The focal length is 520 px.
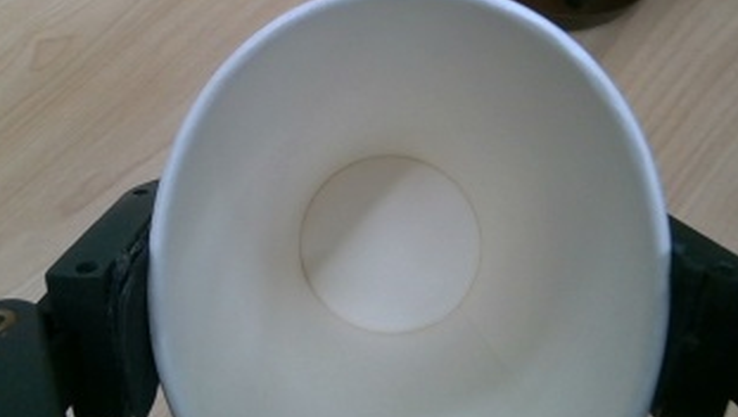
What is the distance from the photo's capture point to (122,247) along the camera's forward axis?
6.9 centimetres

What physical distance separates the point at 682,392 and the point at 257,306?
71mm

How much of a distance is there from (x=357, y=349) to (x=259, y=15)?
15.5 centimetres

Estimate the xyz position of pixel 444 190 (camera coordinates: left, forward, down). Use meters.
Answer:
(-0.020, 0.140, -0.005)

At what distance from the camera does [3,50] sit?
193mm

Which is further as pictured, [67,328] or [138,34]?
[138,34]

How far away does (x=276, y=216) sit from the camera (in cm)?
11.5

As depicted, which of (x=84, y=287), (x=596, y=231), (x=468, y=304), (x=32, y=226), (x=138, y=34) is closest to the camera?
(x=84, y=287)

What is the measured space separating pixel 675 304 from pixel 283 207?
77 millimetres

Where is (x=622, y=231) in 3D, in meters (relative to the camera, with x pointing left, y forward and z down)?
(-0.039, 0.083, 0.003)

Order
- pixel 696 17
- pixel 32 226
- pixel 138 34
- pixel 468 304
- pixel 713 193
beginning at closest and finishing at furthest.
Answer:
pixel 468 304, pixel 32 226, pixel 138 34, pixel 713 193, pixel 696 17

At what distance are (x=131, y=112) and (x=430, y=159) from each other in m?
0.127

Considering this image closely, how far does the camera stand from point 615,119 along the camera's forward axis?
7.7cm

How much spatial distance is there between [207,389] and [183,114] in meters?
0.147

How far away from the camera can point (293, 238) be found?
0.439 feet

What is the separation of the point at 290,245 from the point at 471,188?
0.048m

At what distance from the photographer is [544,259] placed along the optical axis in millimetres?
99

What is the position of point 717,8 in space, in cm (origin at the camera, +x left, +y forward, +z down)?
(-16.0, 25.1, -9.3)

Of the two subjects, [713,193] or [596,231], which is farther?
[713,193]

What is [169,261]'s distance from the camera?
0.239 feet

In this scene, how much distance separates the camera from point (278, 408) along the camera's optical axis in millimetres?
86

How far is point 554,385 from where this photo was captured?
88 millimetres

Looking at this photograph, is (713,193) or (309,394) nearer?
(309,394)
